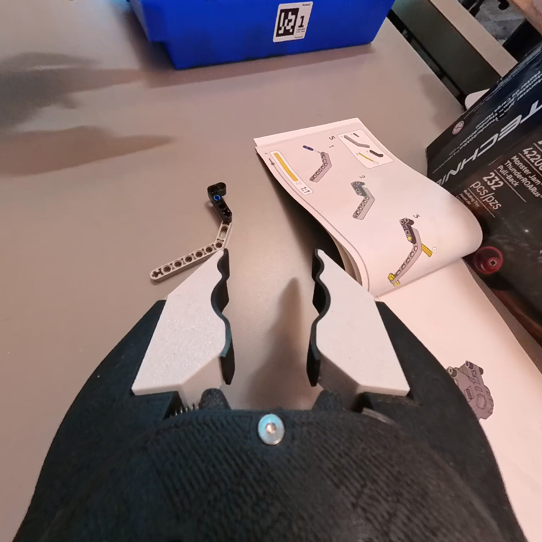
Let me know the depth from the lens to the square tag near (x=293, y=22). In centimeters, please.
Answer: 23.6 cm.
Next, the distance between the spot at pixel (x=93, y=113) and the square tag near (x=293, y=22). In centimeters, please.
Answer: 21.9 cm.
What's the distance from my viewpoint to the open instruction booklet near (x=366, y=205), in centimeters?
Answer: 17.9 cm.
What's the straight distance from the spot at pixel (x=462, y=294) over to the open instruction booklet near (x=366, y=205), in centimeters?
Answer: 11.7 cm.
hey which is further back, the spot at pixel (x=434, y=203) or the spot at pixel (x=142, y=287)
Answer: The spot at pixel (x=434, y=203).
